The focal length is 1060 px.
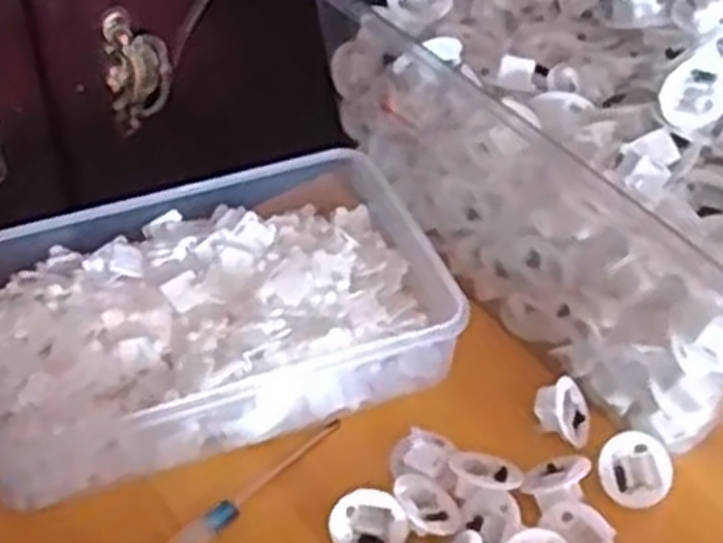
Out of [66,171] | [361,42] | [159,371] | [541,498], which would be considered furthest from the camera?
[66,171]

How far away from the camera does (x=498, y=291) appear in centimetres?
55.1

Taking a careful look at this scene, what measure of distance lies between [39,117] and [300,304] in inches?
9.10

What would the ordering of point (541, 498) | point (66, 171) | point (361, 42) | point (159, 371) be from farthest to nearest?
1. point (66, 171)
2. point (361, 42)
3. point (159, 371)
4. point (541, 498)

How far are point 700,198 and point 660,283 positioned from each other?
67mm

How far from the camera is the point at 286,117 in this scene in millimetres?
700

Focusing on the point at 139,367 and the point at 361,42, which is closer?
the point at 139,367

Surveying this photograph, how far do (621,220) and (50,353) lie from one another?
0.275 metres

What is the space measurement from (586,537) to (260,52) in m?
0.377

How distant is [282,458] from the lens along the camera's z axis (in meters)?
0.497

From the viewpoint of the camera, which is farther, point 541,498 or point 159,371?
point 159,371

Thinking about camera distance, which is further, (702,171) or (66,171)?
(66,171)

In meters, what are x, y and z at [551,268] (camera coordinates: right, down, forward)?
(0.086, -0.001, 0.489)

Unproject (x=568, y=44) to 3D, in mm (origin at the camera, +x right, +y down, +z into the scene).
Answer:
(102, -113, 532)

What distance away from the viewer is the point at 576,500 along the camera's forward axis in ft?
1.517

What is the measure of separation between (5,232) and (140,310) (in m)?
0.082

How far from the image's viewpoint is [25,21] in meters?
0.601

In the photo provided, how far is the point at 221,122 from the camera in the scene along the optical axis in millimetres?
694

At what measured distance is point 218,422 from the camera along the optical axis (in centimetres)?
48.1

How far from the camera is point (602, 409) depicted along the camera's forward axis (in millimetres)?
510

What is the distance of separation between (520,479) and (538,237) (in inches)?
4.27

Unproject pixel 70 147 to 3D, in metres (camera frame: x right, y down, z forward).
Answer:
(-0.184, -0.079, 0.662)

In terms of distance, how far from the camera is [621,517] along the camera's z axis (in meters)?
0.529
